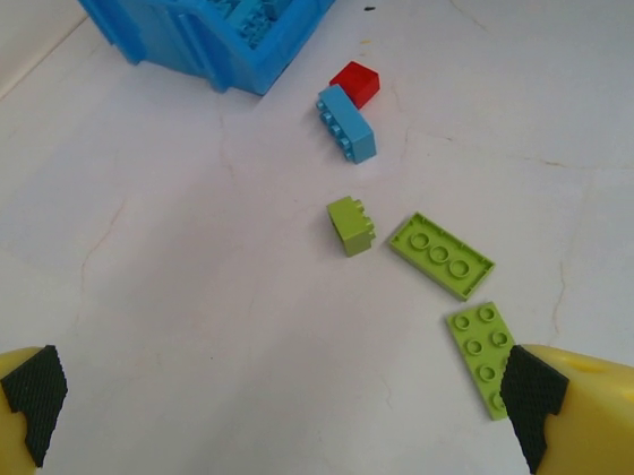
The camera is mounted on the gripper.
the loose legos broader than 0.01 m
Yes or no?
Yes.
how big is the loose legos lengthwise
0.042 m.
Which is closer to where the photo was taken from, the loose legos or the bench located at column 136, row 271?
The loose legos.
